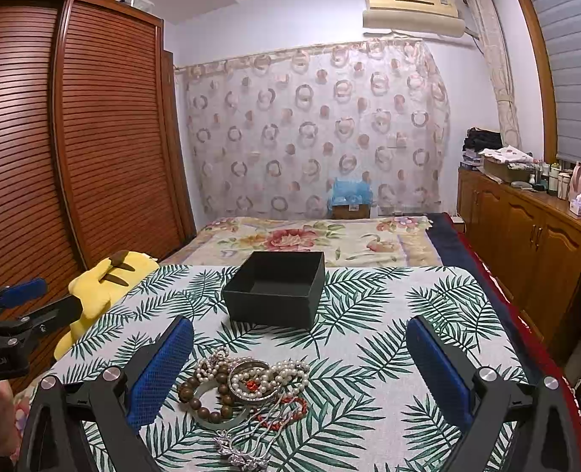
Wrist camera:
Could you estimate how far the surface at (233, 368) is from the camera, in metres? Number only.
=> 0.27
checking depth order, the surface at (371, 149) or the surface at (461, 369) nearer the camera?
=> surface at (461, 369)
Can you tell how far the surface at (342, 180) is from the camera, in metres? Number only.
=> 2.17
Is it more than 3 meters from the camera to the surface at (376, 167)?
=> No.
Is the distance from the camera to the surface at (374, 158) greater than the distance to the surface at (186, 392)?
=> Yes.
